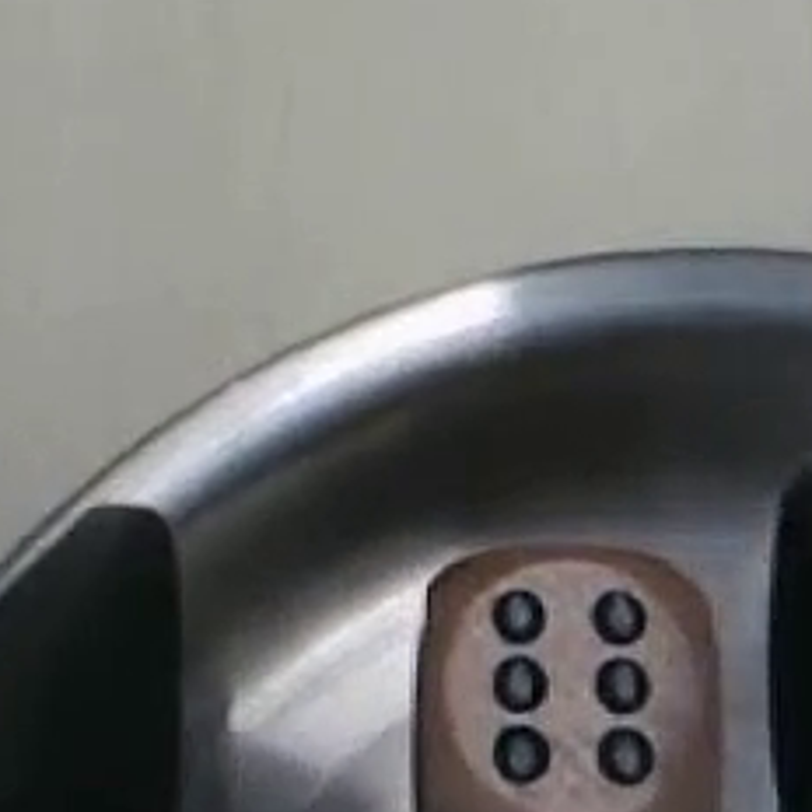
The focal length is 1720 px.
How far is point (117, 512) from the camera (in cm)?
11.0
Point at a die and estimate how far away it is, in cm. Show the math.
Location: (568, 659)
Edges: (418, 717), (719, 717)
Apparent size = 719 - 418 = 301 px
True size: about 2.9 cm
Distance from the camera = focal length * true size / apparent size = 1720 * 2.9 / 301 = 16.6 cm
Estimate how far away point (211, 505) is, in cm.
16.7
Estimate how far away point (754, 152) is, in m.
0.226
